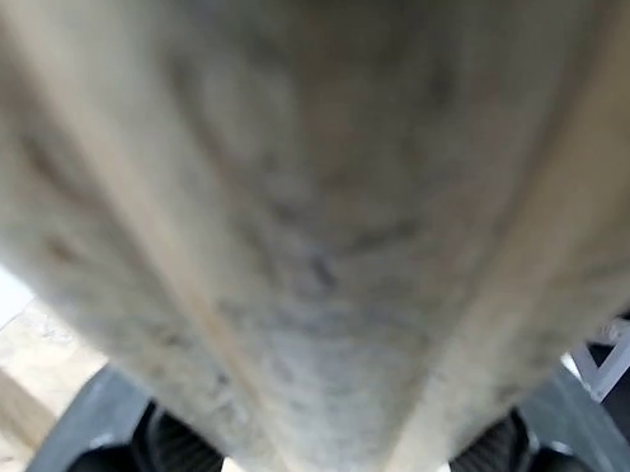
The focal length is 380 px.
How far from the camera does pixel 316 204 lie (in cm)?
2.8

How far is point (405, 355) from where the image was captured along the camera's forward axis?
0.037 meters

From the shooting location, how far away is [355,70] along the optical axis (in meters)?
0.024

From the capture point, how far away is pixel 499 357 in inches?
1.43

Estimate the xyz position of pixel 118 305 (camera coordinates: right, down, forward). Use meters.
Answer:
(-0.018, 0.007, 0.038)

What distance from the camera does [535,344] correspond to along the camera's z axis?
0.113 feet

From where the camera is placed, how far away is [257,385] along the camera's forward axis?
1.69 inches

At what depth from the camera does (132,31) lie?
0.083 feet

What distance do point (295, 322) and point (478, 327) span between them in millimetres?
17

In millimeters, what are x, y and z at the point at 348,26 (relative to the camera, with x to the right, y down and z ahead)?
(2, -13, 24)

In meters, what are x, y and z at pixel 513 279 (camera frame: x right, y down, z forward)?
(0.016, 0.004, 0.030)

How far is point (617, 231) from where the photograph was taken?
1.05 inches

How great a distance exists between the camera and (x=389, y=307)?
33 millimetres

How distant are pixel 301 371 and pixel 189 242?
0.017m

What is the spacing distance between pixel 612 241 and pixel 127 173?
3.6 centimetres

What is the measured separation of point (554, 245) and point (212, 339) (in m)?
0.032
